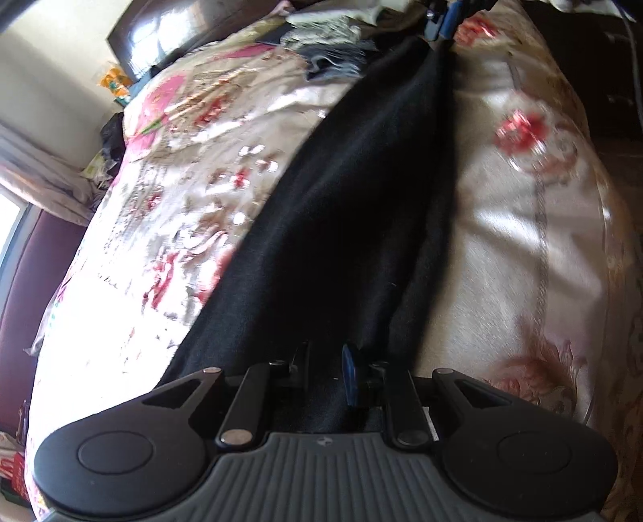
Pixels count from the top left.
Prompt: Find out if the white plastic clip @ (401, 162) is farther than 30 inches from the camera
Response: white plastic clip not found

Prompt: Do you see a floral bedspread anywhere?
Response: yes

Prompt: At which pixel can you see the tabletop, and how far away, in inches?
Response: no tabletop in this image

